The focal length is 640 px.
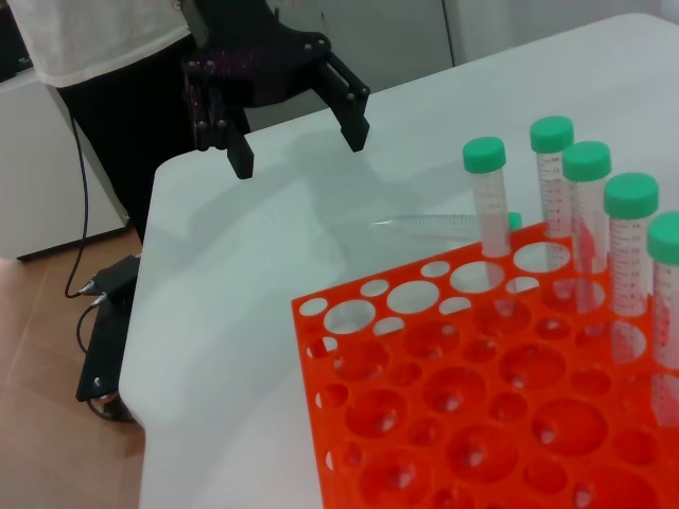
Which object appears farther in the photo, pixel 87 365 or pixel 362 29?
pixel 362 29

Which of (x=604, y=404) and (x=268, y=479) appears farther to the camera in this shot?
(x=268, y=479)

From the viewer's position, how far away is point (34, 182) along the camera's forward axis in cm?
189.6

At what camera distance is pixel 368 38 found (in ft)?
6.88

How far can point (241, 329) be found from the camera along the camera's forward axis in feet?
1.50

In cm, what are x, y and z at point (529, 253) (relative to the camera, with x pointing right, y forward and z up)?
(10.5, 37.0, 0.1)

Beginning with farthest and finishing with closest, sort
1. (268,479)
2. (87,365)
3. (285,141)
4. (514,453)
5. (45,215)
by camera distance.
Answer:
1. (45,215)
2. (87,365)
3. (285,141)
4. (268,479)
5. (514,453)

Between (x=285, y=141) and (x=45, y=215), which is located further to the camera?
(x=45, y=215)

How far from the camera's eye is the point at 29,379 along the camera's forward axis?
161.3 cm

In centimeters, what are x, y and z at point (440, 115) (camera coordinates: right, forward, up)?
(9.8, 67.3, 14.8)

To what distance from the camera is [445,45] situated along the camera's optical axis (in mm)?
2136

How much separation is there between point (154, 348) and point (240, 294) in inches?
2.89

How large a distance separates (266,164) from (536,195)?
28.7 cm

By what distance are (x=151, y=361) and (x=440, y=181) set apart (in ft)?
0.92

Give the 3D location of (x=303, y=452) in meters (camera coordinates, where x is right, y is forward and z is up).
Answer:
(-0.024, 0.358, -0.109)

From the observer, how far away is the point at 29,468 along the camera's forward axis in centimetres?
137.4

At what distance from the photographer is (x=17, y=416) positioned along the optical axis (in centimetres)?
151.3

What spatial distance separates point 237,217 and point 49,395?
119.0 centimetres

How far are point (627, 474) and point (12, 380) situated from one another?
5.514ft

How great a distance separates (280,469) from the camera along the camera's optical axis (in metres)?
0.35

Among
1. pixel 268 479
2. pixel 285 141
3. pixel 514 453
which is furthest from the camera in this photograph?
pixel 285 141

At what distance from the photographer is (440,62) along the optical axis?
7.100 ft

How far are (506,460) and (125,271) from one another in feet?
4.83
